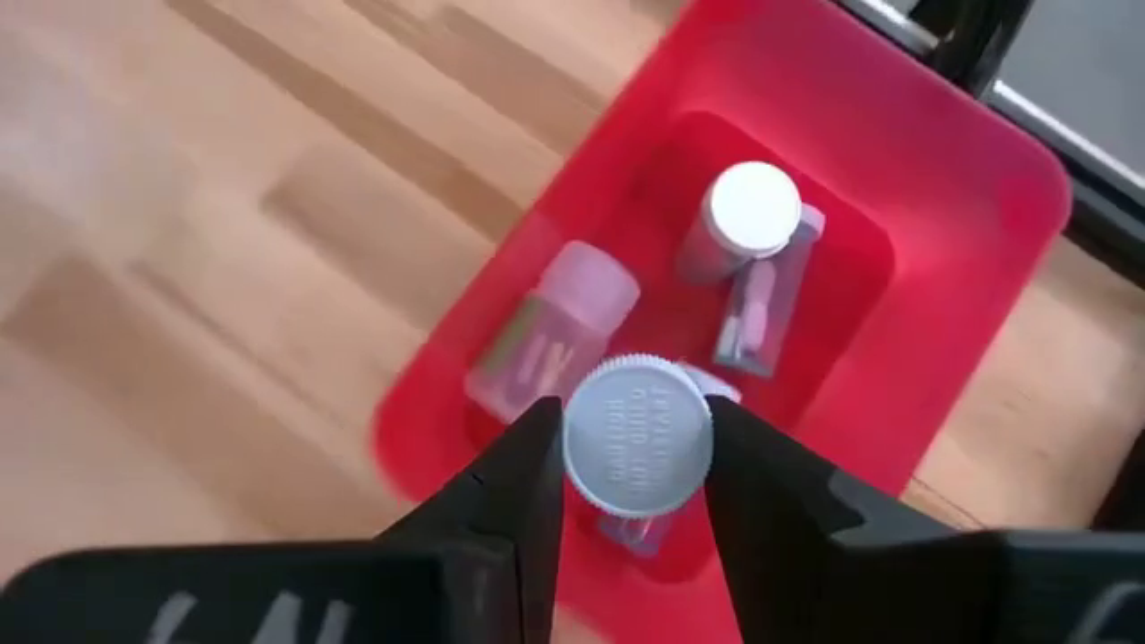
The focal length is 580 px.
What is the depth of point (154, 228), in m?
0.221
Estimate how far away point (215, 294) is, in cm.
21.8
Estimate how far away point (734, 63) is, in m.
0.234
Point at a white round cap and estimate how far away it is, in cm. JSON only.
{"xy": [637, 414], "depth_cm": 9.2}
